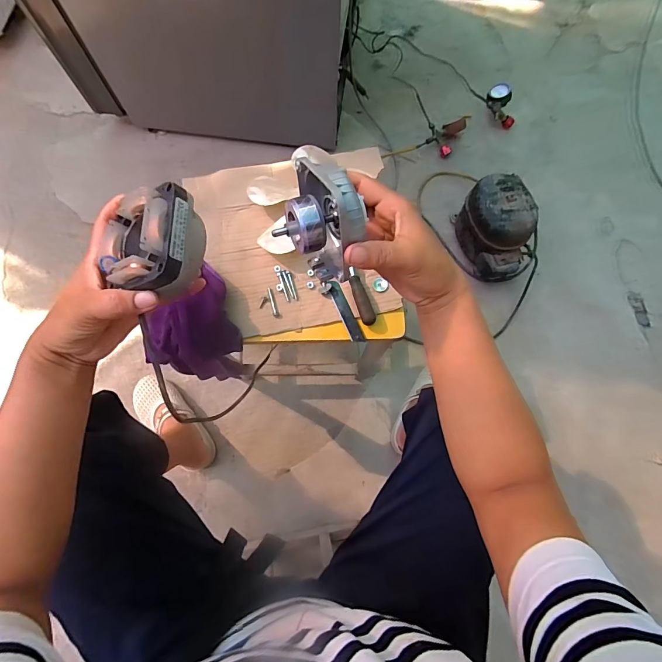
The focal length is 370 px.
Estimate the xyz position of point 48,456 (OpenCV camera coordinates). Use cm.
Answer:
(-23.4, 10.4, 31.0)

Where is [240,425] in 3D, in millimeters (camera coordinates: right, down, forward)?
(-214, 222, 879)

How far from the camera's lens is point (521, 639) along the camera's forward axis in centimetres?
25.9

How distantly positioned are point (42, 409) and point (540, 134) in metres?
1.323

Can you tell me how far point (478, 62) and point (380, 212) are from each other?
47.03 inches

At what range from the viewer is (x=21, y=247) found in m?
1.025

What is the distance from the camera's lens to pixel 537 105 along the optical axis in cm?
112.4

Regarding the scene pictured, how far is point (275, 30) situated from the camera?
890mm

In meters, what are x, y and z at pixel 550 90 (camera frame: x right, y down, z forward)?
(0.653, -0.716, 1.117)

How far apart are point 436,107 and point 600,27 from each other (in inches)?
20.63

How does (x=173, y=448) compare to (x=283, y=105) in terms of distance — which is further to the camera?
(x=283, y=105)

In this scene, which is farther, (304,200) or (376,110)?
(376,110)

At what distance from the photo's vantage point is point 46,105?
3.774 ft

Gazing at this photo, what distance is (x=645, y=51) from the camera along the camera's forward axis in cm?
111.0

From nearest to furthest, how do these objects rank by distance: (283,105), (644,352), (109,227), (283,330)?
(109,227) < (283,330) < (644,352) < (283,105)

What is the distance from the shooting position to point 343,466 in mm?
868

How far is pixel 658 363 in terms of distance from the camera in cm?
87.7

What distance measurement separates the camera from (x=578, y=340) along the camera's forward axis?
0.903 metres

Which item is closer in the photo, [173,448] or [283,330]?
[283,330]

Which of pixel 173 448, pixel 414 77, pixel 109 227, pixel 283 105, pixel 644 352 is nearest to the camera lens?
pixel 109 227

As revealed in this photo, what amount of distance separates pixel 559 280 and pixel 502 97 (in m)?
0.548

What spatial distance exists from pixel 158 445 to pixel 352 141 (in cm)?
96.4

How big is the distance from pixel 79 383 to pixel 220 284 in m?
0.207
